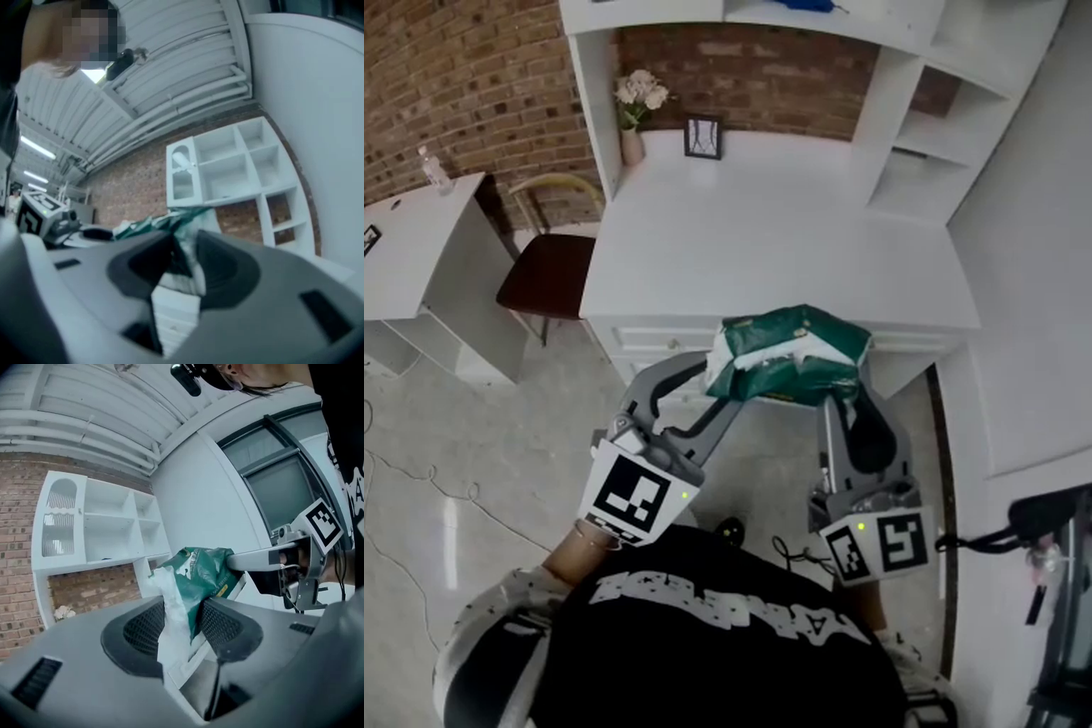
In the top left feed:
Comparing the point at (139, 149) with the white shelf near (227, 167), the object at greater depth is the point at (139, 149).
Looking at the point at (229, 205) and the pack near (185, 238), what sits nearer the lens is the pack near (185, 238).
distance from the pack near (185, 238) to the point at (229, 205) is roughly 96 cm
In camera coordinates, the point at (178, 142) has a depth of 104 cm.
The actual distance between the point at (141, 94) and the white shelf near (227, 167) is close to 165 cm.
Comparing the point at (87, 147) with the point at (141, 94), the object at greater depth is the point at (87, 147).
